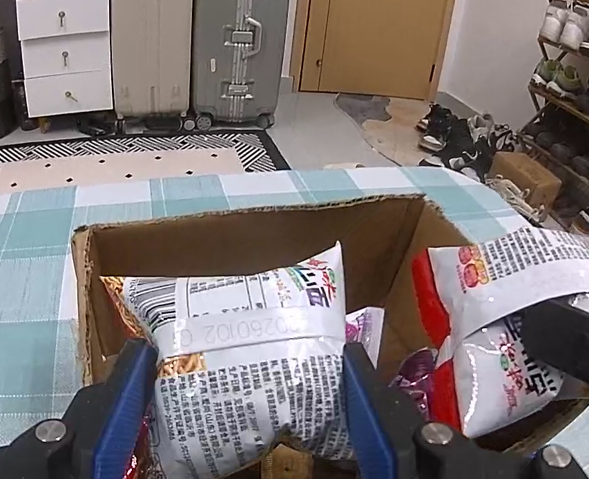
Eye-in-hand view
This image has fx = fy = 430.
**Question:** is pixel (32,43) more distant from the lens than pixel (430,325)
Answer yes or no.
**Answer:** yes

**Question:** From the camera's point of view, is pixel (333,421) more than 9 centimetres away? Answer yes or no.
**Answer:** yes

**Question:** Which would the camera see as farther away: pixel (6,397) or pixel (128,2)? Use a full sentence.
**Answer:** From the camera's viewpoint, the farther of pixel (6,397) and pixel (128,2) is pixel (128,2).

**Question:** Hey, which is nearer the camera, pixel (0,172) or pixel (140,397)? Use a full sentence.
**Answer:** In this photo, of pixel (0,172) and pixel (140,397), the one closer to the camera is pixel (140,397).

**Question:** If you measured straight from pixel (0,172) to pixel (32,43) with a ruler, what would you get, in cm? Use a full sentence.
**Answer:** Measured in 3D, the distance from pixel (0,172) to pixel (32,43) is 51.3 centimetres.

